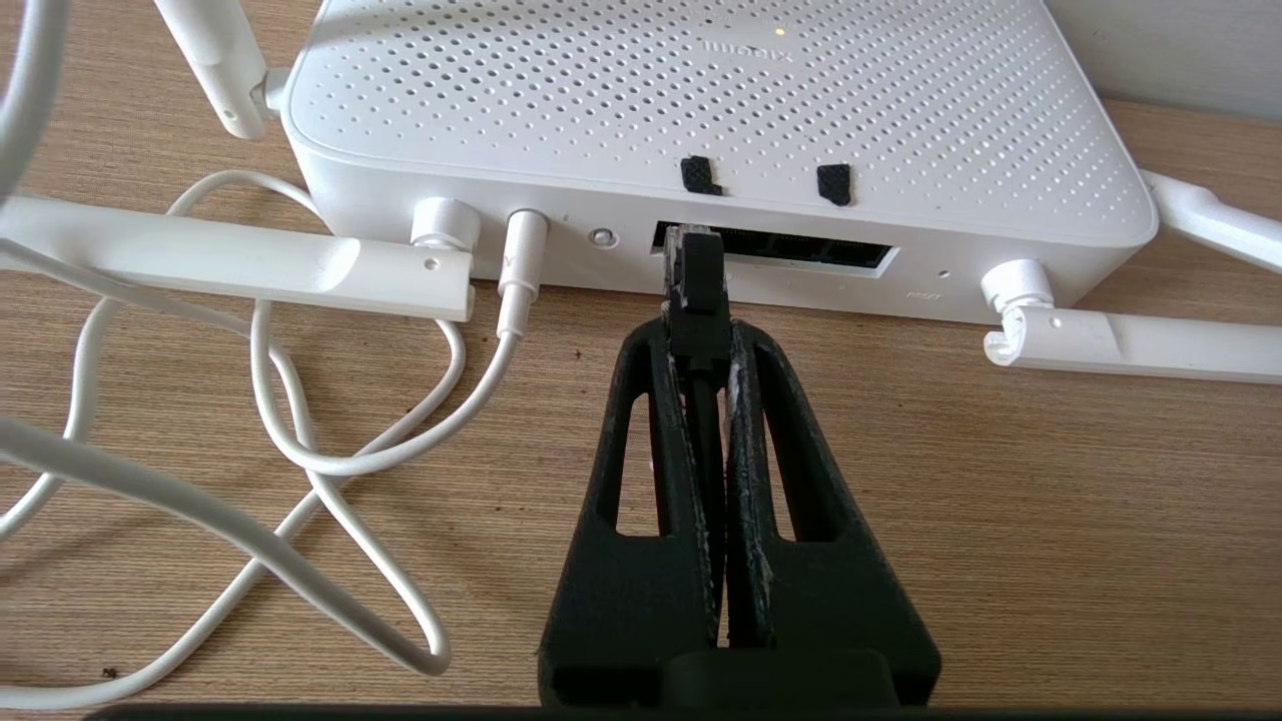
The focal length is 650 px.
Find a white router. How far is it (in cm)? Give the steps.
Position in the image: (874, 133)
Opposite edges: (228, 128), (1212, 195)
Apparent size = √((1212 − 228)² + (195 − 128)²) = 986 px
True size ≈ 24.4 cm
Depth = focal length × true size / apparent size = 650 × 24.4 / 986 = 16.1 cm
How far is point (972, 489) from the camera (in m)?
0.15
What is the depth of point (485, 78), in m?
0.14
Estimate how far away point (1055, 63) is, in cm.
17.4
